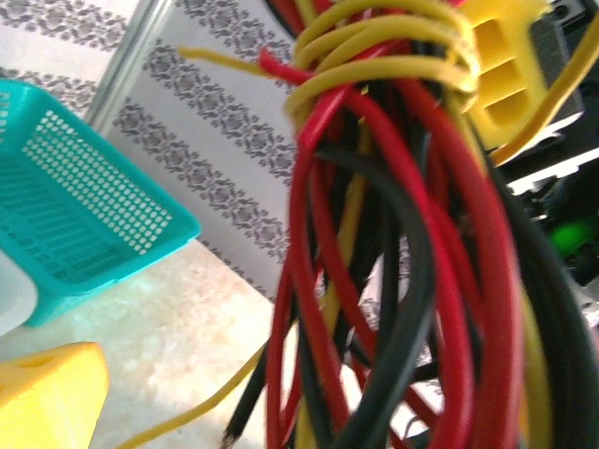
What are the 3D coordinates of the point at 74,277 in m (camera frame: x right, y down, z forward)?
(-0.280, 0.066, 0.494)

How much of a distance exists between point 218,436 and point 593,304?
0.397 metres

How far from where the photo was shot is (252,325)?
0.650m

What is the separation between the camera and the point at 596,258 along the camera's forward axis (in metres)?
0.218

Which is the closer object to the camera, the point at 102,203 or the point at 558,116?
the point at 558,116

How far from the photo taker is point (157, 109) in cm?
77.9

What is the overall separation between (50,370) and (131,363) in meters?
0.428

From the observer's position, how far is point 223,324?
60.8 cm

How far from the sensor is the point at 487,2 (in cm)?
8.8

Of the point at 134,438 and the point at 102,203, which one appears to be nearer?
the point at 134,438

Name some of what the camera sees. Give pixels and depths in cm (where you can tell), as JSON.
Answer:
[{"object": "yellow wire", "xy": [389, 35]}, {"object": "teal basket", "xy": [75, 207], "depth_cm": 58.7}]

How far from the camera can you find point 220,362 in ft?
1.783

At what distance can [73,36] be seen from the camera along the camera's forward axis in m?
0.639

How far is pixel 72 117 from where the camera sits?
587 millimetres

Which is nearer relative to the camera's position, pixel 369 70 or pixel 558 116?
pixel 369 70

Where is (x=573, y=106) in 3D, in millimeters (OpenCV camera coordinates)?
(76, -33, 108)

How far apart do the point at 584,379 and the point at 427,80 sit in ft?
0.160

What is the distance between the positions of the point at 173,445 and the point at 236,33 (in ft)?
2.101
